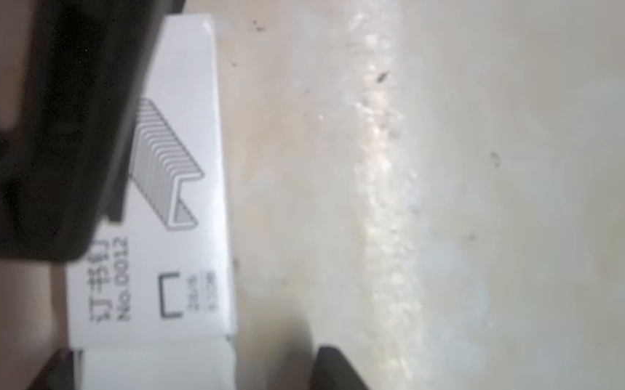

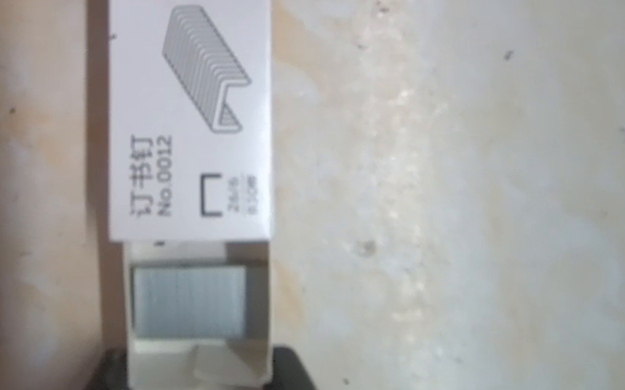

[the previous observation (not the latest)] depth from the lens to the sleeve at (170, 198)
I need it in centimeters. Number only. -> 8.6
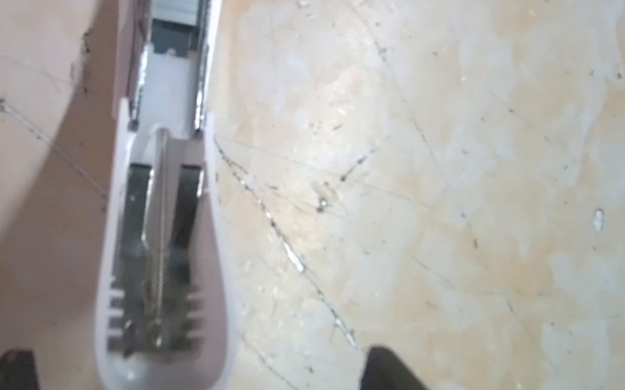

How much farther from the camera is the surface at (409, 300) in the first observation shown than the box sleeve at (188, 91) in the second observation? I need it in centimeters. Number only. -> 3.1
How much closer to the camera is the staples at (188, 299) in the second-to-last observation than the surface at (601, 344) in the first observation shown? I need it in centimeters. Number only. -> 3.2
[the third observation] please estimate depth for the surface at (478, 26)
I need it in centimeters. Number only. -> 17.0
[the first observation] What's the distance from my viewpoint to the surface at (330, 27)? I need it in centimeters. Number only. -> 10.8
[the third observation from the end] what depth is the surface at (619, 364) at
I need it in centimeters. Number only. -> 12.7
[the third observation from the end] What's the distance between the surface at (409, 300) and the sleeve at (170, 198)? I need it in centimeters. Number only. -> 5.6
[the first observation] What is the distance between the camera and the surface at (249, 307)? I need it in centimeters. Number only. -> 10.7
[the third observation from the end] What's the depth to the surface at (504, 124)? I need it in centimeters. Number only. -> 11.9
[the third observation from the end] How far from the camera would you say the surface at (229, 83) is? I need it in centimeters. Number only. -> 10.3
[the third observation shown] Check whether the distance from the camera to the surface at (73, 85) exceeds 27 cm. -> No.
